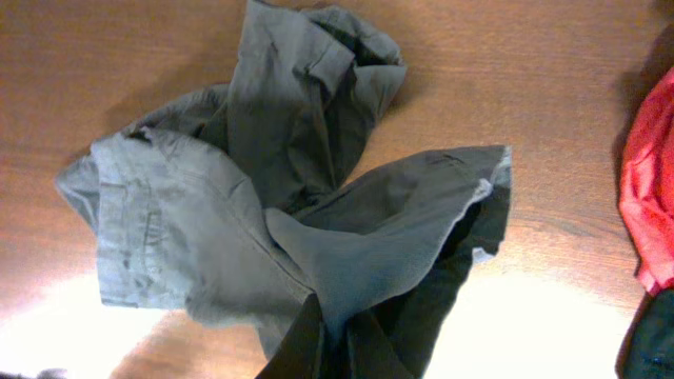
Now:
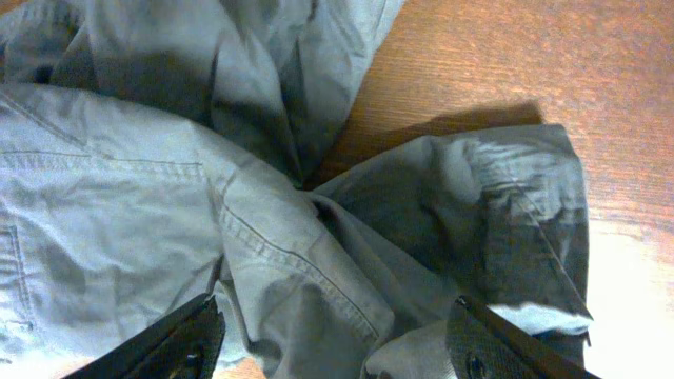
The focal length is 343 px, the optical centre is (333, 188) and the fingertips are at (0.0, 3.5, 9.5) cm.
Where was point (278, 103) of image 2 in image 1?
[325, 144]
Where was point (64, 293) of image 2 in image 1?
[179, 251]
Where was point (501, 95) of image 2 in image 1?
[450, 144]
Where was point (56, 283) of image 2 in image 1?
[176, 245]
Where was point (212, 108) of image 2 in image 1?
[288, 146]
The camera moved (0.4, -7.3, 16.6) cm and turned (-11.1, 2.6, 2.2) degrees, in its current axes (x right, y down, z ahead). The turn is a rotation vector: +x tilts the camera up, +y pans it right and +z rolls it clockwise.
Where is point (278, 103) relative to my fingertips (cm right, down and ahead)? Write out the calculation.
Same point in image 1: (325, 144)
Lens distortion: small
Corrected for the turn = (325, 144) rotated by (11.1, -2.6, -2.2) degrees = (306, 74)
Disparity in y = 74 - 103 = -29 px
Pixels from centre = 74 - 188 = -114 px
Depth = (focal length * move down - pixels from centre * move ahead) / disparity = (343 * (-7.3) - (-114) * 16.6) / (-29) = (-2503.9 - (-1892.4)) / (-29) = -611.5 / (-29) = 21.1 cm
Right of the camera = (x - centre x) * depth / focal length = (278 - 333) * 21.1 / 343 = -3.4 cm
Down from the camera = (y - centre y) * depth / focal length = (103 - 188) * 21.1 / 343 = -5.2 cm
Offset = (right, down, depth) - fingertips = (-3.4, -5.2, 21.1) - (0.0, 3.5, 9.5) = (-3.4, -8.7, 11.6) cm
Would closing now pinch that exact spot? no
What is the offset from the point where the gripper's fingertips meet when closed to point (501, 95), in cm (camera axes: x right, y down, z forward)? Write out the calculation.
Same point in image 1: (450, 144)
Lens distortion: small
Corrected for the turn = (450, 144) rotated by (11.1, -2.6, -2.2) degrees = (435, 71)
Disparity in x = 435 - 501 = -66 px
Pixels from centre = 435 - 333 = 102 px
Depth = (focal length * move right - pixels from centre * move ahead) / disparity = (343 * 0.4 - 102 * 16.6) / (-66) = (137.2 - 1693.2) / (-66) = -1556 / (-66) = 23.6 cm
Right of the camera: about 11.6 cm
Down from the camera: about -6.5 cm
Offset = (right, down, depth) - fingertips = (11.6, -6.5, 23.6) - (0.0, 3.5, 9.5) = (11.6, -10.0, 14.1) cm
Would closing now pinch that exact spot? no
